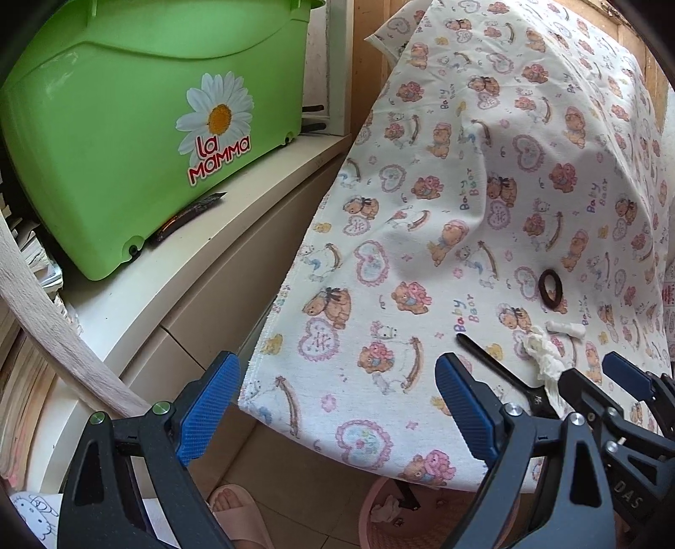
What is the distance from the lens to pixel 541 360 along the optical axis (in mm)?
134

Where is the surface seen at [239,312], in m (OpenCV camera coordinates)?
(-0.116, 0.037, 0.297)

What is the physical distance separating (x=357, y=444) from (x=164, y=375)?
0.192 meters

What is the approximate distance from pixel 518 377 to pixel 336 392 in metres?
0.135

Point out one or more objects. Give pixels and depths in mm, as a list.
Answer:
- green bin (139, 126): 135 mm

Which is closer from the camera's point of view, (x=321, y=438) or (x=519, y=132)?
(x=321, y=438)

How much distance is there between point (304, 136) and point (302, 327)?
371mm

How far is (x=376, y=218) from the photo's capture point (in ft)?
0.806

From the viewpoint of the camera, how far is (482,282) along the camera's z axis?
0.206 m

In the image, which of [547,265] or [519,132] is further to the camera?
[547,265]

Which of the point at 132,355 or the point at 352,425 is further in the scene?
the point at 132,355

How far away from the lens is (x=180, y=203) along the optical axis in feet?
0.735

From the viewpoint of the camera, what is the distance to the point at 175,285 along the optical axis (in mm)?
191

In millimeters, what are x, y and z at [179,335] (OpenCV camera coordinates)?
(-149, 51, 212)

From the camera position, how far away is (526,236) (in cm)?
20.3

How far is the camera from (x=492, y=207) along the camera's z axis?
209mm

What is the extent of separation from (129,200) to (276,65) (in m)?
0.241

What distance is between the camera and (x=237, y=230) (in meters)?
0.248
